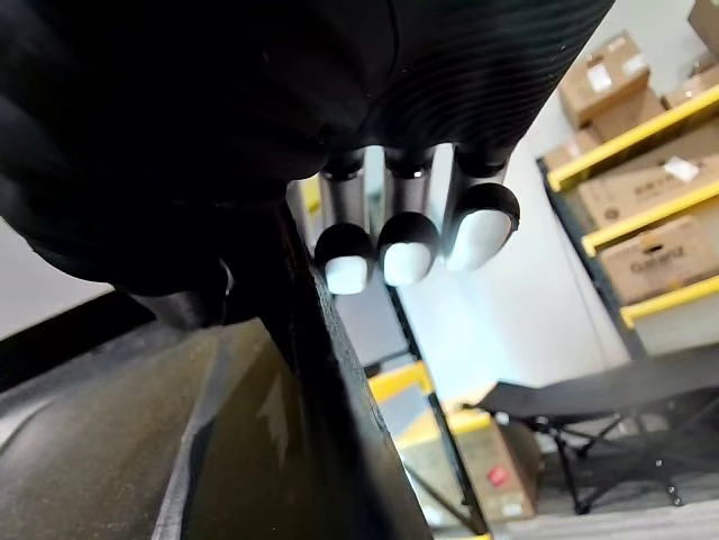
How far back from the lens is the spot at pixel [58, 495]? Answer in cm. About 8.2cm
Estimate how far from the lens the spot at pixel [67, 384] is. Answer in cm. About 12.0cm
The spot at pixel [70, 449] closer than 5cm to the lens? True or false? False
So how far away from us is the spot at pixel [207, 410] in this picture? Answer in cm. About 6.6cm
